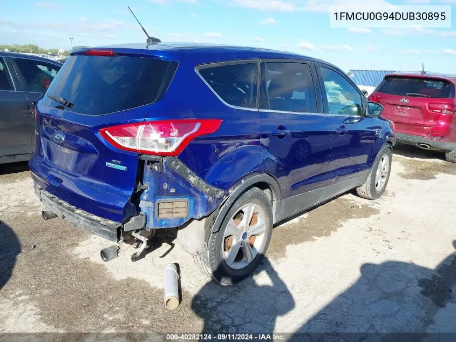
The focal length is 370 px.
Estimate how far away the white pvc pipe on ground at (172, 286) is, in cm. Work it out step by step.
Opposite edges: (170, 263), (172, 310)
Real span: about 35.5 cm
Span in the image = sqrt((172 - 170)^2 + (310 - 263)^2) = 47 px
Distance = focal length * real span / span in the image = 370 * 35.5 / 47 = 279.5 cm
